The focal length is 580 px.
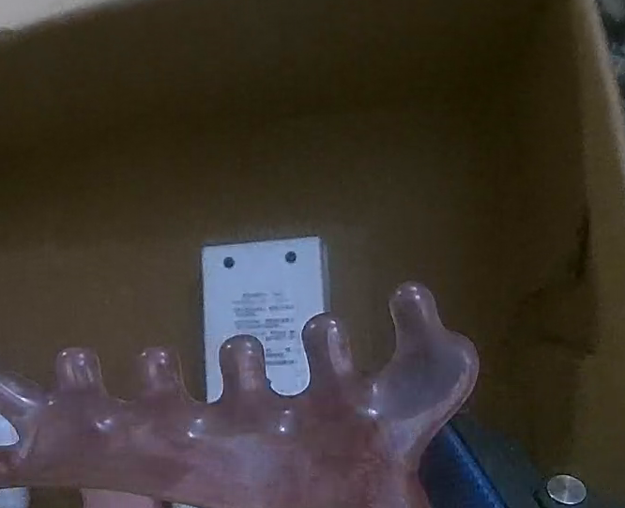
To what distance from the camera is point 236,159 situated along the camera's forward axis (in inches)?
9.12

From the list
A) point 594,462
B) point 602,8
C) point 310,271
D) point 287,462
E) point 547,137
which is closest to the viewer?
point 287,462

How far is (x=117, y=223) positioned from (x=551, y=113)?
178 millimetres

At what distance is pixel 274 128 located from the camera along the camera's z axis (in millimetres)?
230

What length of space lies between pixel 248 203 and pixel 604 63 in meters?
0.150

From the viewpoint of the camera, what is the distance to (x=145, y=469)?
9.4 centimetres

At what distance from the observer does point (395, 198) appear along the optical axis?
0.721 ft

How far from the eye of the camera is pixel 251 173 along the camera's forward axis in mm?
230

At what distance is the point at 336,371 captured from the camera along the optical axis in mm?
101

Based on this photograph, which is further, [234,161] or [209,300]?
[234,161]

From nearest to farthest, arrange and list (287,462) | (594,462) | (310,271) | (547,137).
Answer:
(287,462)
(594,462)
(547,137)
(310,271)

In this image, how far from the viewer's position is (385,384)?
10.1cm

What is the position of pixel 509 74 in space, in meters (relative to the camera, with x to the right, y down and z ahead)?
(0.074, -0.062, 0.195)

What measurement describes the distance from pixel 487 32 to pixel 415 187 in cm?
7.1

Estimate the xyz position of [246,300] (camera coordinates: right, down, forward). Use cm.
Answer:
(-2.3, 1.7, 20.5)

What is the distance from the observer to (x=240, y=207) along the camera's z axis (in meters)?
0.230

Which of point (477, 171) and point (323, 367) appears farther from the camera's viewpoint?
point (477, 171)

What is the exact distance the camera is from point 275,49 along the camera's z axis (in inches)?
6.57

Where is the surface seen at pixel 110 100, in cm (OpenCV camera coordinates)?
(-7.2, -5.5, 19.3)

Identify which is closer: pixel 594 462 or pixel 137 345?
pixel 594 462

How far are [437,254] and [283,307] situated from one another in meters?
0.061

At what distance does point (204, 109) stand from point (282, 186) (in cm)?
4.3

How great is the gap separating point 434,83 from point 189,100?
9.1 cm
